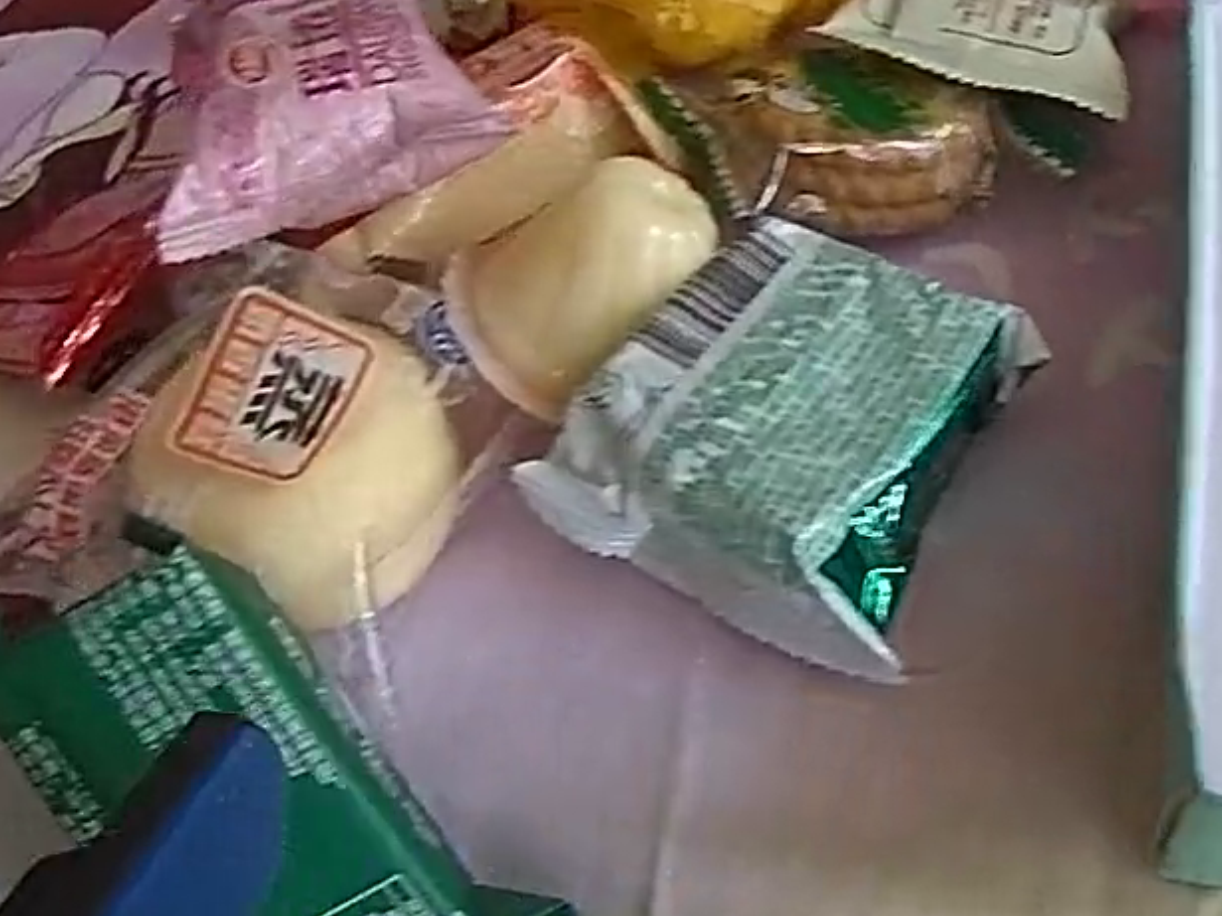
[request] In a left-right flipped copy of this picture, which side would the silver-green pack near (x=801, y=446) be on relative to the yellow bun, left or right?
[reply] left
[request] If this photo were printed across a two-page spread, which page would the pink pack near (x=312, y=96) be on, left or right?
[reply] left
[request] If you widened the canvas to add room next to the yellow bun on the side away from the silver-green pack near (x=801, y=446), which edge would you extend, right or left?
[reply] left
[request] To slide the pink pack near (x=312, y=96) to the horizontal centre of the photo, which way should it move, right or left?
[reply] right
